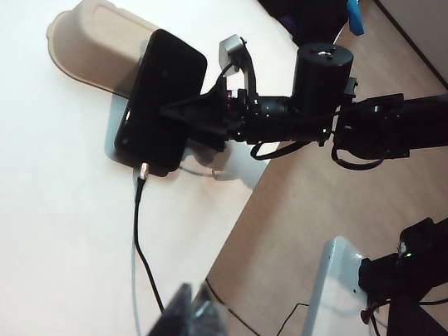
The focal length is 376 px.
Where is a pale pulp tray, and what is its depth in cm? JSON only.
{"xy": [92, 42], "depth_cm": 41.9}
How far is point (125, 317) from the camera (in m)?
0.348
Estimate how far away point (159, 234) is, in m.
0.412
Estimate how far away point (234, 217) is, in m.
0.495
